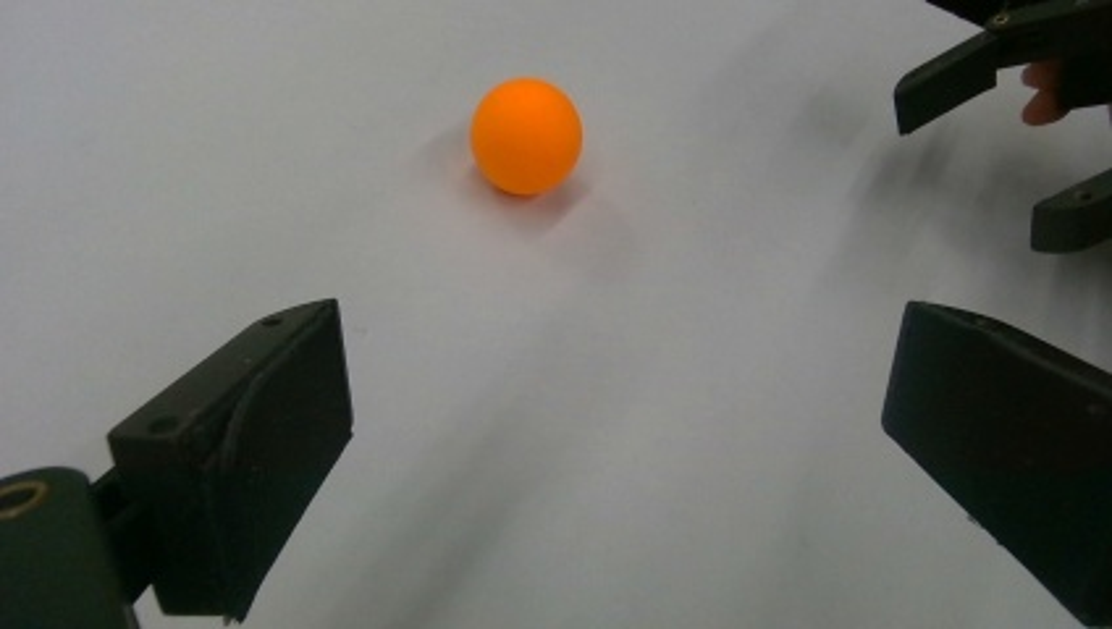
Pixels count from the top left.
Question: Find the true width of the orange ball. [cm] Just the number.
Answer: 3.8

